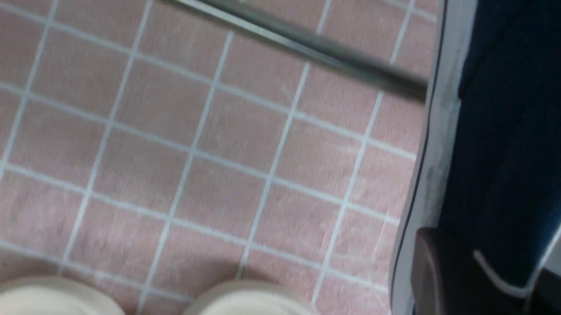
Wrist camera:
Prompt: What's farther from the viewpoint: pixel (198, 47) or pixel (440, 219)?
Response: Pixel (198, 47)

Prompt: How far would I have to move to get from the rack bar at (307, 48) to the held shoe at (245, 302) in a straight line?
Response: 152 mm

Prompt: What's the depth of the held shoe at (245, 302) in this frame?
Response: 221 mm

Prompt: Farther one, pixel (33, 124) or pixel (463, 248)?
Response: Pixel (33, 124)

Prompt: Camera-to-rack bar at (307, 48) range?
Response: 240 mm

Prompt: Looking at this photo, what's the depth of pixel (321, 279)?
Response: 245 mm

Prompt: What's the depth of pixel (267, 27) in this frame?
Response: 237 mm

